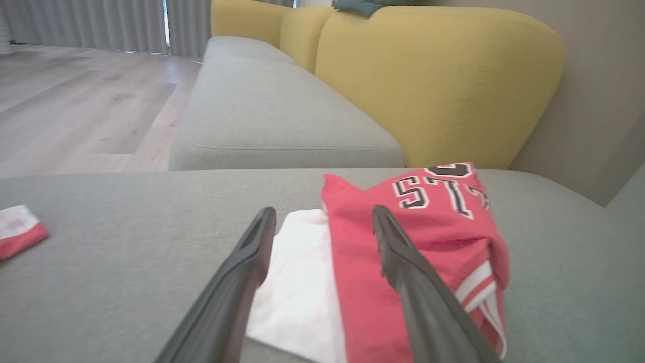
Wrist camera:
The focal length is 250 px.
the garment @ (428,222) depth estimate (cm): 17
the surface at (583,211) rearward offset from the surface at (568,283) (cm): 17
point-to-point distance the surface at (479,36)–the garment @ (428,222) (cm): 56
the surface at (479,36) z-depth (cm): 51
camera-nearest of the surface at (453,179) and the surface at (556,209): surface at (453,179)
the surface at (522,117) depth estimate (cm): 60
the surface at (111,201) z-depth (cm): 26
